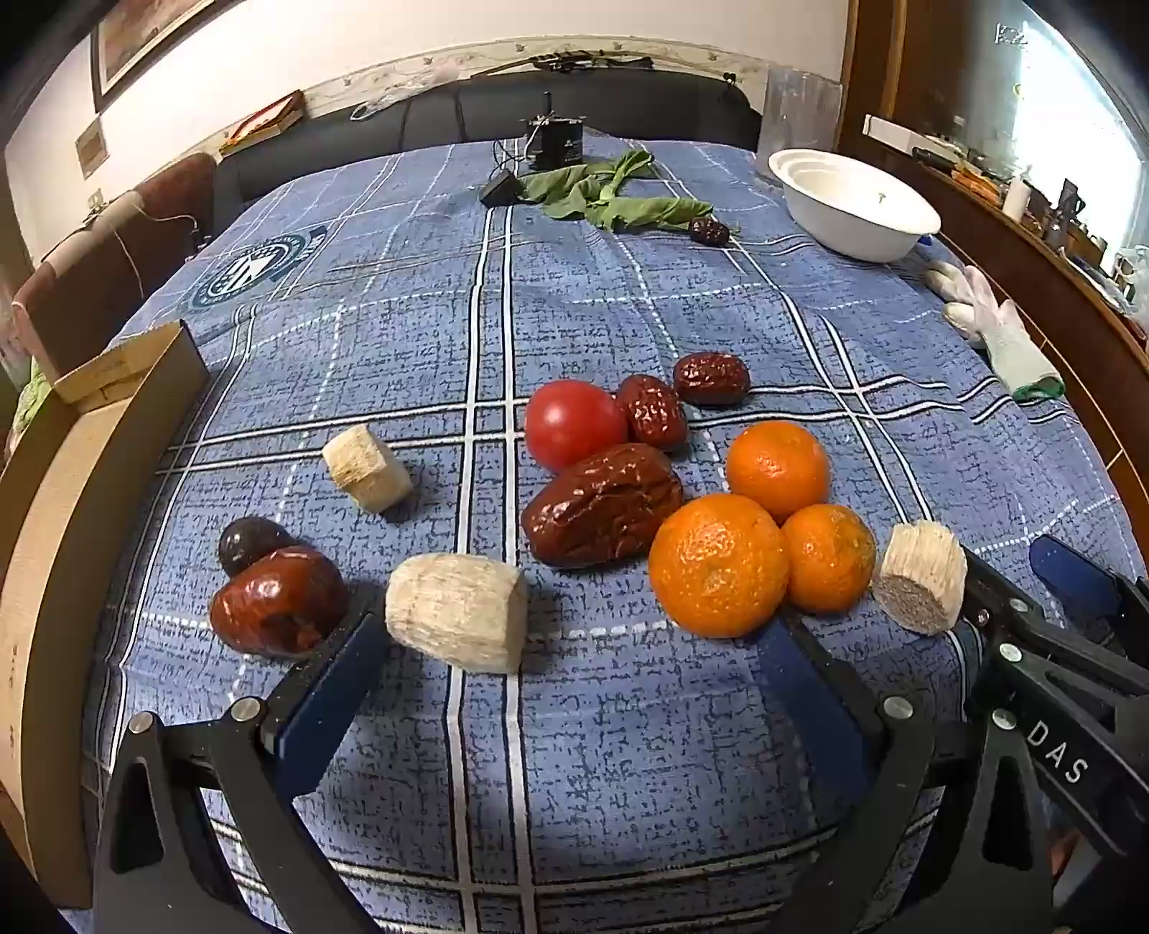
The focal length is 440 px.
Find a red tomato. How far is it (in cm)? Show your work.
Pixel: (576, 419)
Endpoints: (526, 439), (613, 400)
Apparent size = sqrt((613 - 526)**2 + (439 - 400)**2) = 95 px
Physical size ~ 2.9 cm
Depth = focal length * physical size / apparent size = 440 * 2.9 / 95 = 13.4 cm
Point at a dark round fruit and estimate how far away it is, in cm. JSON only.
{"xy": [253, 537], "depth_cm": 10.7}
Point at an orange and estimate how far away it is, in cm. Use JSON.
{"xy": [719, 569], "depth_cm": 9.5}
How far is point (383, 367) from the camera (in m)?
0.18
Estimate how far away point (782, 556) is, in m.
0.10
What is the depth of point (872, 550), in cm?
9.9
